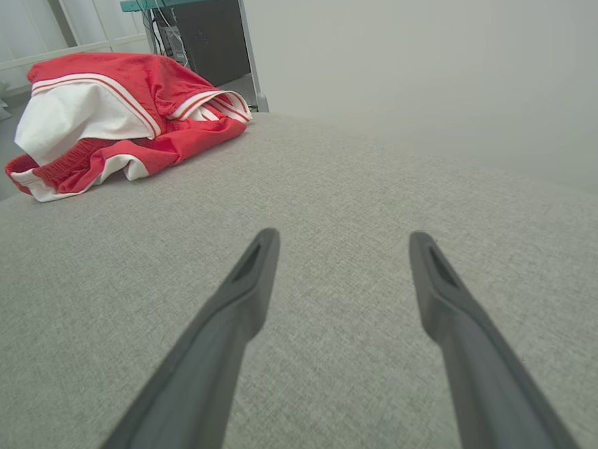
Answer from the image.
Question: Verify: the spot at pixel x=203, y=7 has smaller depth from the camera than the spot at pixel x=448, y=427. (yes/no)
Answer: no

Question: Give me the depth of the spot at pixel x=393, y=64. Use inches. Just the number.
Answer: 25.5

Question: So how far away from us is the spot at pixel x=396, y=170 in this picture in inches? Just the number.
Answer: 12.8

